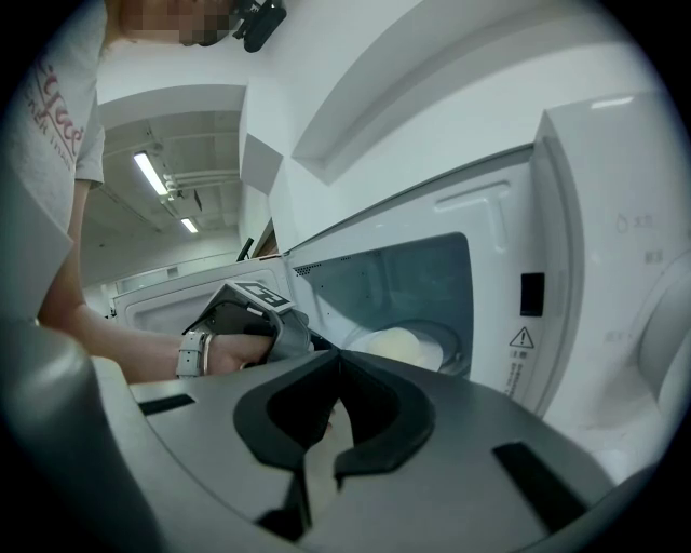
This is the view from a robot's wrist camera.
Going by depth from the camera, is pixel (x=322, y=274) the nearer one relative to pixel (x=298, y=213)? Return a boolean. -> true
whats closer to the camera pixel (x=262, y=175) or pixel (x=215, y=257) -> Pixel (x=262, y=175) is the nearer one.
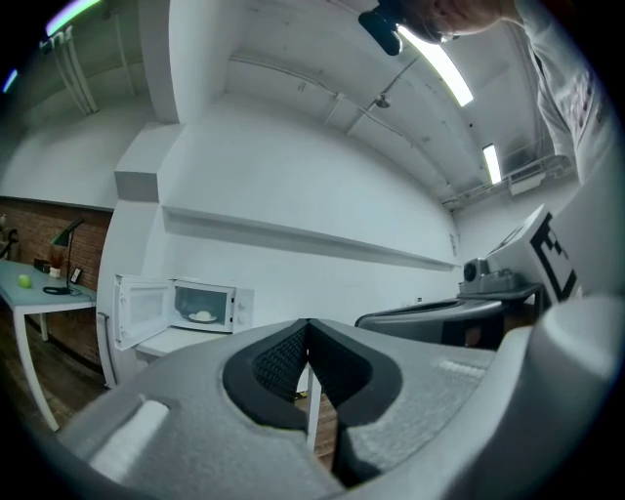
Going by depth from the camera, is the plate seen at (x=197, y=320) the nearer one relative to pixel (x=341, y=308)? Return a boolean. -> true
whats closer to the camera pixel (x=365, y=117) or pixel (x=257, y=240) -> Pixel (x=257, y=240) is the nearer one.
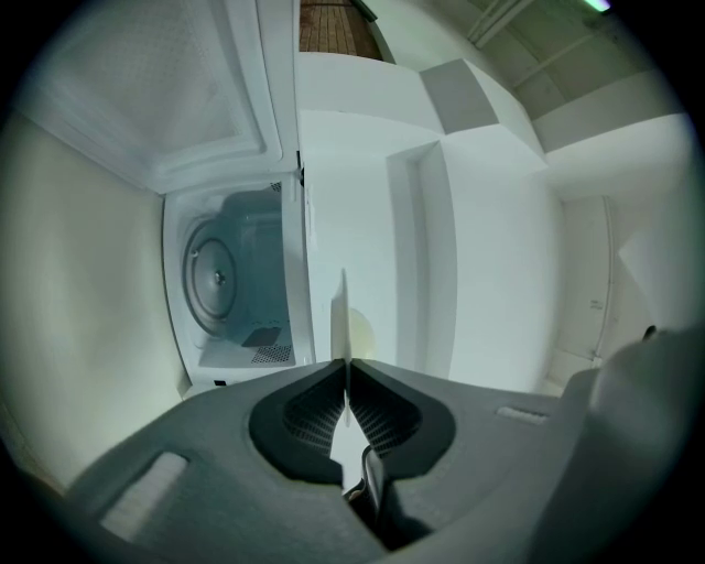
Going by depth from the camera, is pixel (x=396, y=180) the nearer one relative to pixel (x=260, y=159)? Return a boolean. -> false
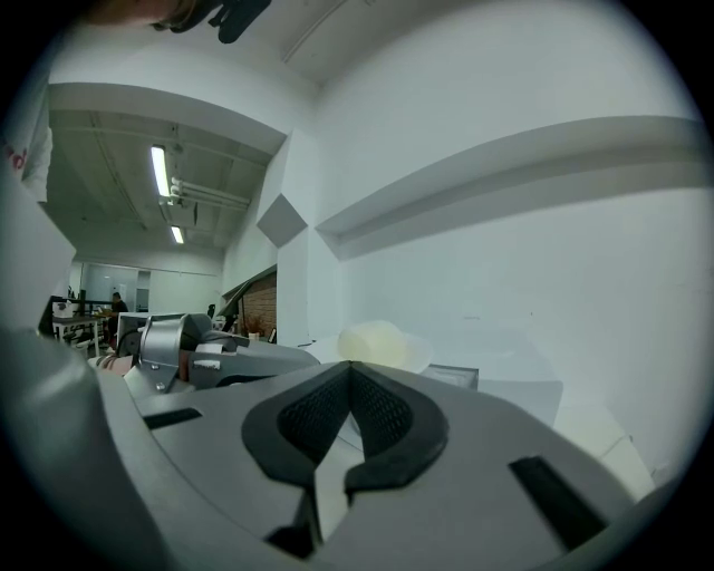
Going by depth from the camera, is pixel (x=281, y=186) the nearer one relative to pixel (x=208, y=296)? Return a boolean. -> true
